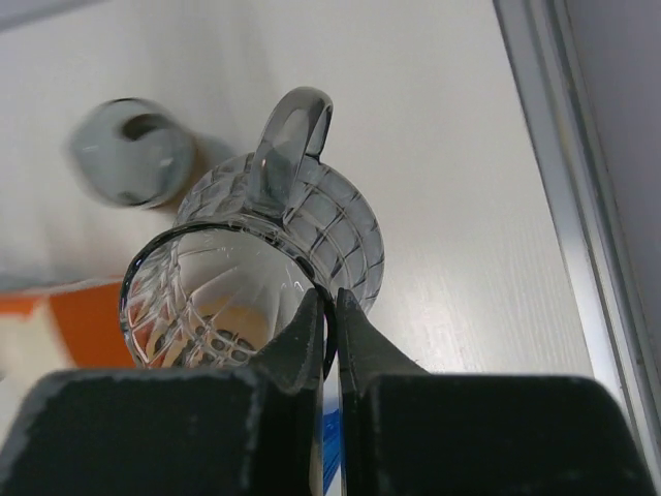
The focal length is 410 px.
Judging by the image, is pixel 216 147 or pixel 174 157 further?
pixel 216 147

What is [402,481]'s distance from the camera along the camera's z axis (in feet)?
0.095

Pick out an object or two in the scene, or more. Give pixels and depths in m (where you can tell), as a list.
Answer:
- clear cut-glass dripper (310, 222)
- pack (93, 321): 0.302 m
- metal frame rail (577, 207): 0.381 m

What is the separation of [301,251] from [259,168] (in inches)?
1.26

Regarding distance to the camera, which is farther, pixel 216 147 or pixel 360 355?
pixel 216 147

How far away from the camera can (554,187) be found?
1.252 ft

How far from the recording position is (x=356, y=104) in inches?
15.03

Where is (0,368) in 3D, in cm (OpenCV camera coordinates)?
(-23.3, 8.2, 27.9)

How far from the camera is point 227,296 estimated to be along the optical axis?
17.5 cm

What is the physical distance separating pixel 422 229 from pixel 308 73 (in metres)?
0.184

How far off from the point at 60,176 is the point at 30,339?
19.4 cm

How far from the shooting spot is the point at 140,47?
0.390 m

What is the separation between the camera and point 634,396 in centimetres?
38.1

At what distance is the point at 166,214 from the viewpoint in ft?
1.279

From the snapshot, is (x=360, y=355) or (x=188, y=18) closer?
(x=360, y=355)

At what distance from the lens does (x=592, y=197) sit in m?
0.381

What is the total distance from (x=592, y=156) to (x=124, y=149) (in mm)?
407

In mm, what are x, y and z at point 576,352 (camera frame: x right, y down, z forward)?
(226, 96, 375)
